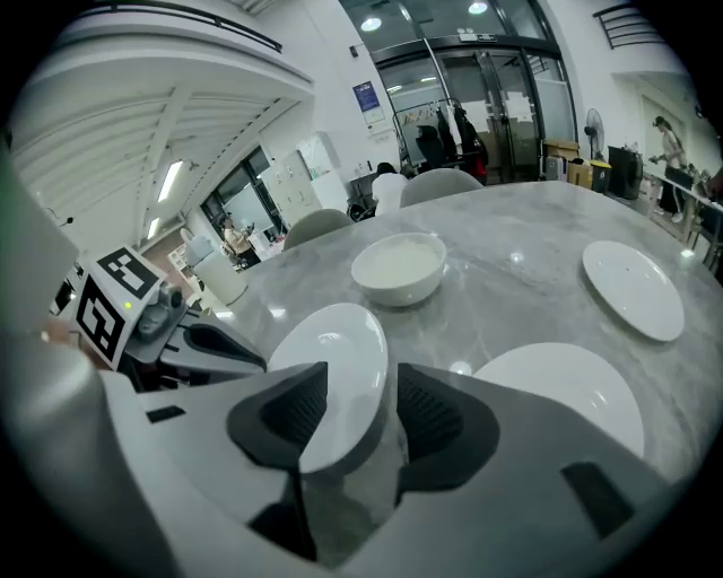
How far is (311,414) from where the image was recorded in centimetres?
8.2

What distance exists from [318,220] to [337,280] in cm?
34.2

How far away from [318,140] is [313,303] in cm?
299.3

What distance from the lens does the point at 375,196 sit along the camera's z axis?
77.89 inches

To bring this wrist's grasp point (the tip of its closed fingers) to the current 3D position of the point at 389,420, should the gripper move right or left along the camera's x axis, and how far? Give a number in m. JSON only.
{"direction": "right", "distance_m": 0.028}

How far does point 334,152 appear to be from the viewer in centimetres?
243.0

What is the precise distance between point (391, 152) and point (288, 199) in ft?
6.32

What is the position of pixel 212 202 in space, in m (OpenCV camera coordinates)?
(-4.202, -2.247, 3.670)

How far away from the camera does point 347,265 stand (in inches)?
11.84

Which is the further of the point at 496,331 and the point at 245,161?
the point at 245,161

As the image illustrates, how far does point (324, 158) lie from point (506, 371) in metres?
3.07

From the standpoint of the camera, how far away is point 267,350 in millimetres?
203

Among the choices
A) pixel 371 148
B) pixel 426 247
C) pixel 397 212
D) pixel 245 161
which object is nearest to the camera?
pixel 426 247

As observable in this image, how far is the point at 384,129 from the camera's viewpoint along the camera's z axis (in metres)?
2.08

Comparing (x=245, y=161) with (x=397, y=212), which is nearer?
(x=397, y=212)

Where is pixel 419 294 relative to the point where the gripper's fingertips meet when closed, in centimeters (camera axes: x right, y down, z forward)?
(6.1, -4.2, 4.4)

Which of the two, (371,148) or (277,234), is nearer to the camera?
(371,148)

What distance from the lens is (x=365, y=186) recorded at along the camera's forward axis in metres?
2.64

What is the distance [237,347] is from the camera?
16.0cm

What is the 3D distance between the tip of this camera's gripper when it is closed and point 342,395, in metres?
0.05

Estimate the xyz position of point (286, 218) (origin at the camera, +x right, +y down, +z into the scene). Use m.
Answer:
(-1.435, -1.220, 3.026)

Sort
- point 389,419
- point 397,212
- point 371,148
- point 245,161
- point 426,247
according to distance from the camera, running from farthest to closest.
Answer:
1. point 245,161
2. point 371,148
3. point 397,212
4. point 426,247
5. point 389,419

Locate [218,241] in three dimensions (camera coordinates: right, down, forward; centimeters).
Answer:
(-419.0, -119.6, 409.1)

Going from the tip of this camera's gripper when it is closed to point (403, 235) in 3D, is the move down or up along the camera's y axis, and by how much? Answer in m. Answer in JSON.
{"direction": "up", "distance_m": 0.112}

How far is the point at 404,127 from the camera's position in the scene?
2.02 meters

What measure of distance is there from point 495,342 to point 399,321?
0.09 m

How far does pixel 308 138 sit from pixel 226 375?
3.19 meters
